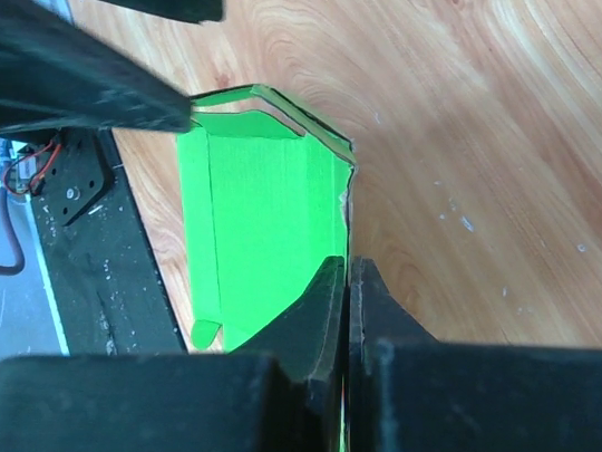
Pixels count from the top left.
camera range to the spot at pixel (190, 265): 11.7 inches
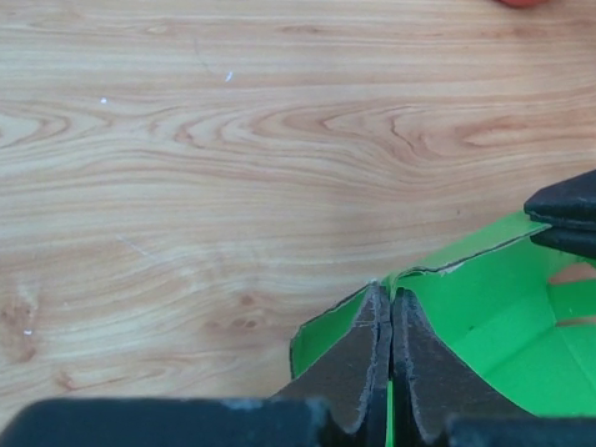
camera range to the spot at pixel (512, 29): 14.1 inches
